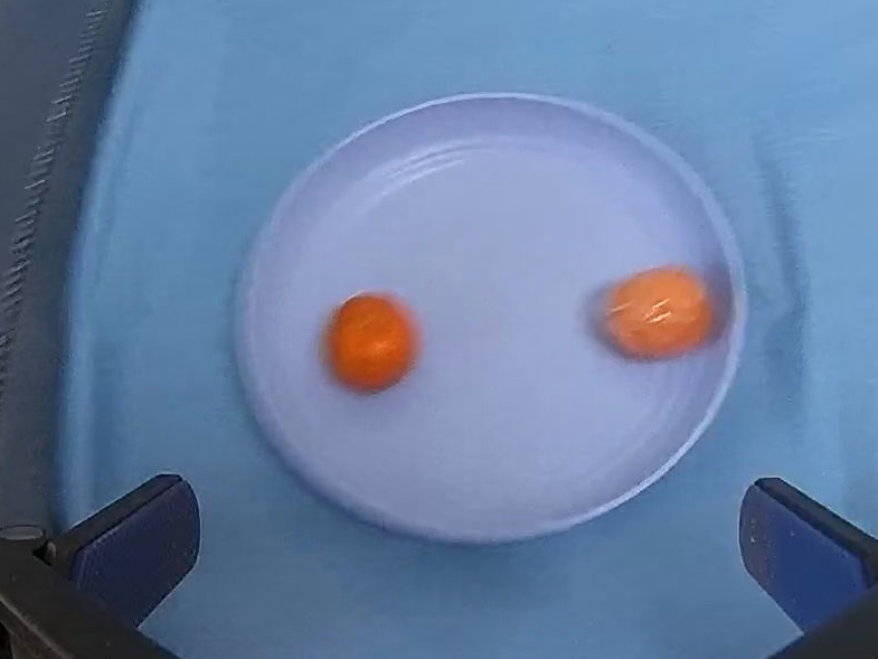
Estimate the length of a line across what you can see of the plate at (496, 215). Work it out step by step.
Real size: about 19.8 cm
Edges: (239, 318), (744, 318)
Size in pixels = 744 - 239 = 505 px
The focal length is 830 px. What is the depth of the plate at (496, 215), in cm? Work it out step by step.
Distance from the camera = focal length * real size / size in pixels = 830 * 19.8 / 505 = 32.5 cm
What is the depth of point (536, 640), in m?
0.275
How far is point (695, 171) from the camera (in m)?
0.369
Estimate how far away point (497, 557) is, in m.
0.290
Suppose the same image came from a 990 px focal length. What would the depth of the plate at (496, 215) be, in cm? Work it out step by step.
Distance from the camera = focal length * real size / size in pixels = 990 * 19.8 / 505 = 38.8 cm
